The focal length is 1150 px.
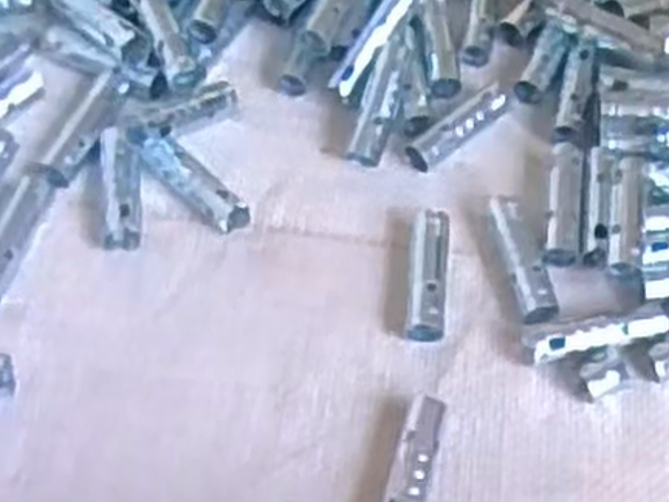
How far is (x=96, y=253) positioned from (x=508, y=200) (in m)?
0.118

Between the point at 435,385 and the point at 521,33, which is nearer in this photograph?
the point at 435,385

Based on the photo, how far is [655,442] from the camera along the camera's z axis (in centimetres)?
29.5

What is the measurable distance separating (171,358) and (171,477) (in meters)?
0.035

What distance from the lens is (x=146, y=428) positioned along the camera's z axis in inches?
11.99

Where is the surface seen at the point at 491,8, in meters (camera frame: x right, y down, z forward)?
(0.052, -0.081, 0.379)

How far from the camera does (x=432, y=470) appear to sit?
29.0 centimetres

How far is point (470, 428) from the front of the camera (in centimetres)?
29.9

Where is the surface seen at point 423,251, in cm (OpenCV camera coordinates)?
(2.5, 0.0, 32.1)

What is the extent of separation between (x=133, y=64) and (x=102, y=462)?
4.90 inches

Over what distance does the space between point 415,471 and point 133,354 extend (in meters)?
0.085

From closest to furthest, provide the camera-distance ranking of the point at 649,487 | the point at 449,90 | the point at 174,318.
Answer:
the point at 649,487
the point at 174,318
the point at 449,90

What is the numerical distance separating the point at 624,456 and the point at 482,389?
41 mm

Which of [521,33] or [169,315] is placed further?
[521,33]

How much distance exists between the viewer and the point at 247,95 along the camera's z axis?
0.367 metres

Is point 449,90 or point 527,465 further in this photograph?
point 449,90

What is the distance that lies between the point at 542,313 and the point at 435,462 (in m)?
0.052

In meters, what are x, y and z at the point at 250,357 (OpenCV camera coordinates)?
(-0.022, 0.028, 0.315)

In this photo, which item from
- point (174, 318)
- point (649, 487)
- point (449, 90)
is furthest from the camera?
point (449, 90)

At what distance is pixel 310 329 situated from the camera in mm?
318

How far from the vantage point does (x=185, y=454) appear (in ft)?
0.983

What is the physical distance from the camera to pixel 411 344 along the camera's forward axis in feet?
1.029

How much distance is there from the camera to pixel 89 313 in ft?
1.068
